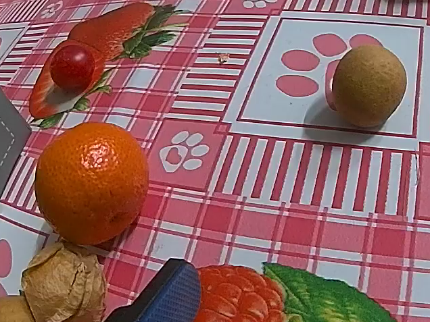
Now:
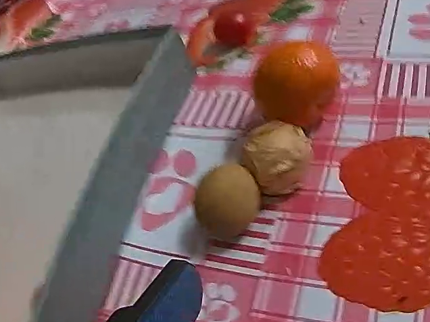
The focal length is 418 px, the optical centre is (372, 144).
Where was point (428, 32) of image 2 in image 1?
[304, 82]
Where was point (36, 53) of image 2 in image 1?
out of view
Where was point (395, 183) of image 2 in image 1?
out of view
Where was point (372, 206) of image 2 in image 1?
out of view
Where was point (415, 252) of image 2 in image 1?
out of view
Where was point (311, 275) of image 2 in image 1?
out of view
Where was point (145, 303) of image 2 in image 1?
on the gripper
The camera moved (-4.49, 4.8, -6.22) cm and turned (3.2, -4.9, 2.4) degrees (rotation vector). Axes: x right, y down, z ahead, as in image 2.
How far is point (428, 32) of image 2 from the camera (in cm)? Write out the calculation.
Match in image 1: (304, 82)
Lens distortion: too large to triangulate
Depth ≈ 22.4 cm
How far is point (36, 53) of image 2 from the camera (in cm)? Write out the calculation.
Match in image 1: out of view, so can't triangulate
Depth ≈ 21.2 cm
